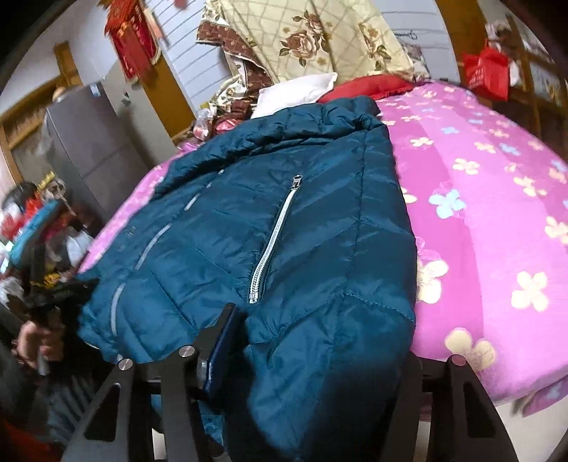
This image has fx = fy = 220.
| camera-nearest of point [290, 242] and point [145, 251] | point [290, 242] |
| foreground pick, point [307, 299] vs point [139, 151] | point [307, 299] |
| point [343, 290] z distance from camera (cm) | 10.2 |
| depth of point [456, 311] (cm) | 9.6 |
| point [397, 232] distance from viewpoint (cm) | 11.9 |
